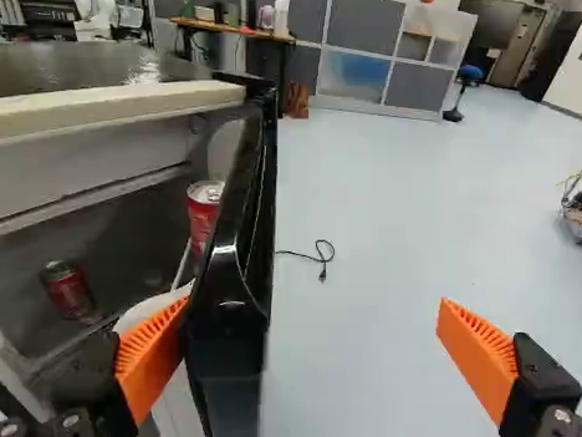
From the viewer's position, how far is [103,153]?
457 mm

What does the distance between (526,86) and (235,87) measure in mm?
9286

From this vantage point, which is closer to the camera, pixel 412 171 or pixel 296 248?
pixel 296 248

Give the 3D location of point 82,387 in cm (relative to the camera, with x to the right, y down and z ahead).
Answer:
(-7.3, 6.0, 10.7)

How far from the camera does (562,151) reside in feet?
11.659

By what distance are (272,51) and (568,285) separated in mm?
3211

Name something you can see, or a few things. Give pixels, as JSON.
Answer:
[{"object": "black power cord", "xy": [323, 255]}]

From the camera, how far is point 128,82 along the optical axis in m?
0.422

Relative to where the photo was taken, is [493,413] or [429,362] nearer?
[493,413]

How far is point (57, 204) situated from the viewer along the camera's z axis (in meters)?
0.444

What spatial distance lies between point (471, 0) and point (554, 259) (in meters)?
8.337

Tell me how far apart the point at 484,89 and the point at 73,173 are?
8969mm

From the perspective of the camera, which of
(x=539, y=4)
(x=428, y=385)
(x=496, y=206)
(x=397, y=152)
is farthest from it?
(x=539, y=4)

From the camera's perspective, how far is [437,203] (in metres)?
1.990

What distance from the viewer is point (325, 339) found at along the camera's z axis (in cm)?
101.1

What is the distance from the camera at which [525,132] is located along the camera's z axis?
13.786ft

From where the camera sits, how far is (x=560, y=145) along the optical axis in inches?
150.11

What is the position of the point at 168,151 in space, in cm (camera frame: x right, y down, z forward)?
(-20.4, -11.2, 53.7)
